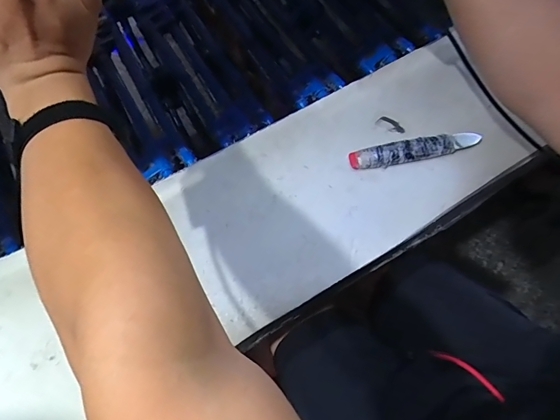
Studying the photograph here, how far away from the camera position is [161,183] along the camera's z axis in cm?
49.4

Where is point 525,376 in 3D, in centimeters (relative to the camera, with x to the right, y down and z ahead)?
(28.3, 19.2, 42.7)

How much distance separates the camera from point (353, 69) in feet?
2.992

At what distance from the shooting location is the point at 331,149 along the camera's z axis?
50.1 centimetres

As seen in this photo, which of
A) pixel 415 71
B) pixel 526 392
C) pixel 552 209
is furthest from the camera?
pixel 552 209

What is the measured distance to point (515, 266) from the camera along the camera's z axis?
114.0 centimetres

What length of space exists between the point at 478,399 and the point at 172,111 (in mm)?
781

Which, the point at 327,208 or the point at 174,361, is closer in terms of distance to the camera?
the point at 174,361

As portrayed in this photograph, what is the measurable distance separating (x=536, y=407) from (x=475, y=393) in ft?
0.203

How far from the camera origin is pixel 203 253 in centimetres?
44.4

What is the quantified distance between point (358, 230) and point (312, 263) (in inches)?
2.77

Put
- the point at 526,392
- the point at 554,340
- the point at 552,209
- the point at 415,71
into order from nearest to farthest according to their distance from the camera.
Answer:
the point at 526,392
the point at 554,340
the point at 415,71
the point at 552,209

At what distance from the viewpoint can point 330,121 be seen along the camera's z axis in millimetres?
511

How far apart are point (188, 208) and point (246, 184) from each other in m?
0.079

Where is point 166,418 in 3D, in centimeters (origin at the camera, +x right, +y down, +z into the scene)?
(-4.5, 8.2, 14.6)

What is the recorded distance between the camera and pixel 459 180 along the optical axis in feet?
1.530

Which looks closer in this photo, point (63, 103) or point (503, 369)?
point (63, 103)

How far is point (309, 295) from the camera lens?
42.0 centimetres

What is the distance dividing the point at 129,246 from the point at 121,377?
0.197ft

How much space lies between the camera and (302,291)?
1.384ft

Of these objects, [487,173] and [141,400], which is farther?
[487,173]

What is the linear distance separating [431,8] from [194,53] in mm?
429

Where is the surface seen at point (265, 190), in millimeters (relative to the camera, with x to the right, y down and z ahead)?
(-19, -25, 472)
